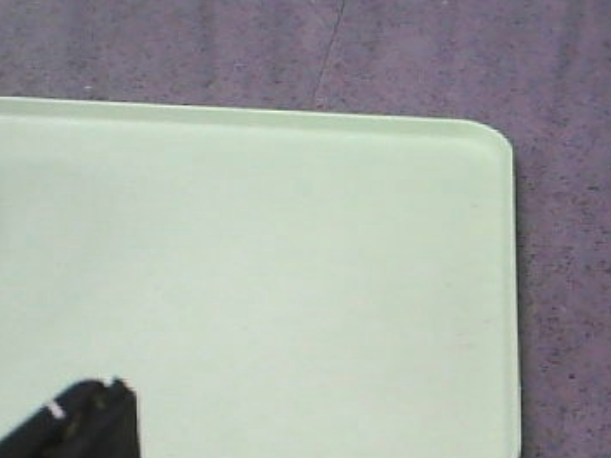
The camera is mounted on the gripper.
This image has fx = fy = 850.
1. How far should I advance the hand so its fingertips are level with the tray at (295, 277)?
0.284 m
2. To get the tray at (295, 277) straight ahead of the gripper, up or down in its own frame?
down
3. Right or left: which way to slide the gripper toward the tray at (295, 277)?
left
